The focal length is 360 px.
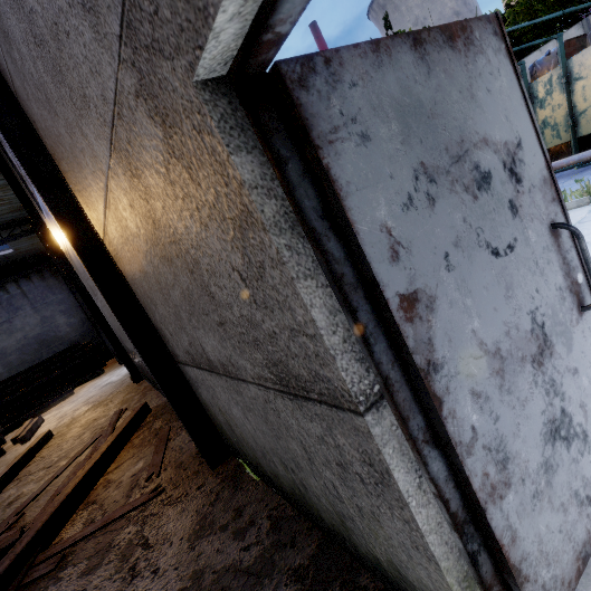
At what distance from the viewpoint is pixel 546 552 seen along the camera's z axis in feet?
4.35

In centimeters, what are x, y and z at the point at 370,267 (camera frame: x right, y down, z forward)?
(22, -8, 104)

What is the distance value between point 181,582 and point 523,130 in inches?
131

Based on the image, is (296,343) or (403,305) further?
(296,343)

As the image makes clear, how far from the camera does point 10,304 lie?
2196cm

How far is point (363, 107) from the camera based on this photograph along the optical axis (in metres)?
1.09

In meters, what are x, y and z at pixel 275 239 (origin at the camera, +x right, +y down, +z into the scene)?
(-0.05, -0.15, 0.98)

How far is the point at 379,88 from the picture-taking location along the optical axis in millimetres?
1130

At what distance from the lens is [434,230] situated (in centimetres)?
119

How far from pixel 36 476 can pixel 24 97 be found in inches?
266

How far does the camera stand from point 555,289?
1533 mm

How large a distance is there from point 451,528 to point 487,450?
0.29 meters

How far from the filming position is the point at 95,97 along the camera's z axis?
1.54 metres

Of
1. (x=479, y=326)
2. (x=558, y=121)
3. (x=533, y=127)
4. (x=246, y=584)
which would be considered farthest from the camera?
(x=558, y=121)

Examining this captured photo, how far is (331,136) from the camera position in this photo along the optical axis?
40.1 inches

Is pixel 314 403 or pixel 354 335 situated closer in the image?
pixel 354 335

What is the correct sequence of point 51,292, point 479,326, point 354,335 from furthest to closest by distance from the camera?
point 51,292 > point 479,326 > point 354,335

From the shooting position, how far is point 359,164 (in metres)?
1.06

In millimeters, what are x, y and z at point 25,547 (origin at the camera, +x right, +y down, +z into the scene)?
(-2758, 2580, 3531)

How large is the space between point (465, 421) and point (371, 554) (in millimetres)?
979

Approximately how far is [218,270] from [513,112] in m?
1.36

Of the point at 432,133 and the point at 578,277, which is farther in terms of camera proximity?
the point at 578,277

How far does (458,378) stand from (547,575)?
0.90m
